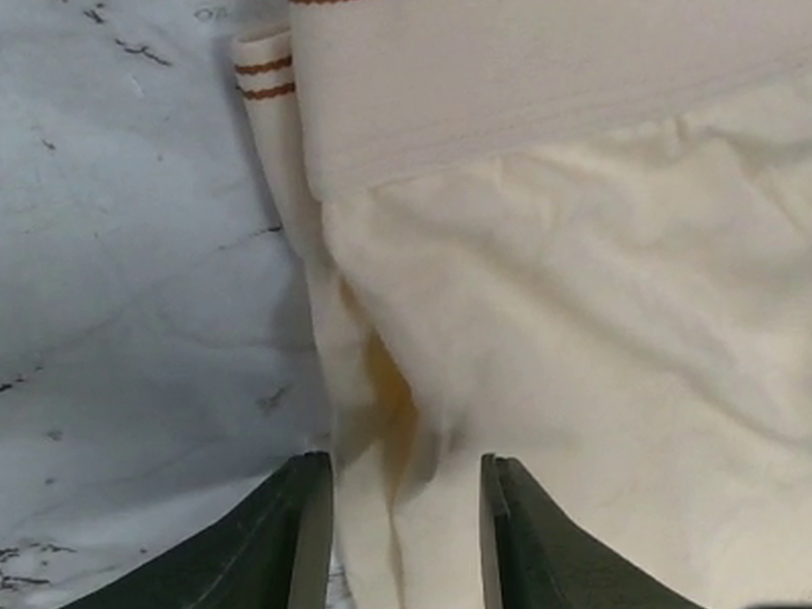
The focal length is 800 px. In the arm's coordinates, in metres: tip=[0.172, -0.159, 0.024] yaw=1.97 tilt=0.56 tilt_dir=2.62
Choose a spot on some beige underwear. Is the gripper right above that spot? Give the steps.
Beige underwear: at (622, 159)
Spot straight below the gripper: (375, 434)
Gap right in the image: about 0.048 m
Gap up in the image: about 0.051 m
Image right, in the arm's axes = (cos(yaw), sin(yaw)) = (cos(1.97), sin(1.97)) = (-0.389, 0.921)
Image up, in the arm's axes = (-sin(yaw), cos(yaw)) = (-0.921, -0.389)
Move = gap right * image right + gap up * image up = 0.048 * (-0.389, 0.921) + 0.051 * (-0.921, -0.389) = (-0.066, 0.024) m
Goal = tip + move = (0.172, -0.159) + (-0.066, 0.024) = (0.106, -0.135) m
Distance to move = sqrt((-0.066)^2 + 0.024^2) = 0.070 m
Lined up (within 0.02 m)? 0.070 >= 0.02, so no
